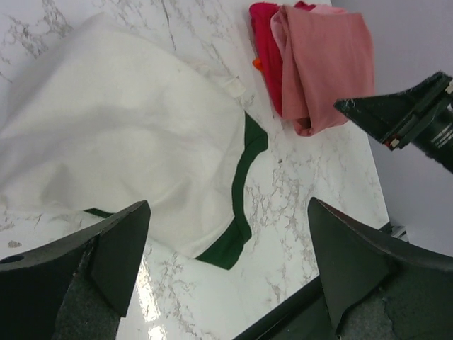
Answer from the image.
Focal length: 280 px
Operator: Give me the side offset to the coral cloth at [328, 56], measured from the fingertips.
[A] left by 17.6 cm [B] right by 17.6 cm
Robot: B
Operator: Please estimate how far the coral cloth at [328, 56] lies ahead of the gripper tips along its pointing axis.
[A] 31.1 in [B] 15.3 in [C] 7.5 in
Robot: B
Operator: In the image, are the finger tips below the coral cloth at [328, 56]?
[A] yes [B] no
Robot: A
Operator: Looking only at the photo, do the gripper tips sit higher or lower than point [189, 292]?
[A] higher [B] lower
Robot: A
